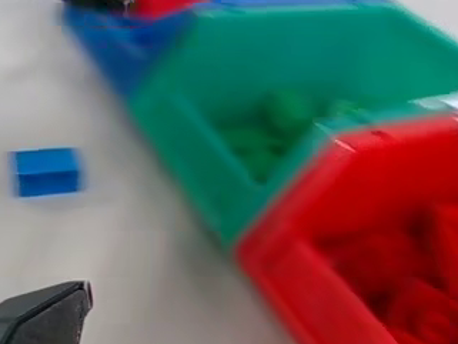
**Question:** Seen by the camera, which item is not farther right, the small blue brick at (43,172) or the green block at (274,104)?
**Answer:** the small blue brick

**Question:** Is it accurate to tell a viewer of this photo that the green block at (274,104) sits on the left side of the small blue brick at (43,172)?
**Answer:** no

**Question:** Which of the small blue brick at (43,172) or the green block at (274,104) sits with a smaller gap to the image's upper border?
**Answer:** the green block

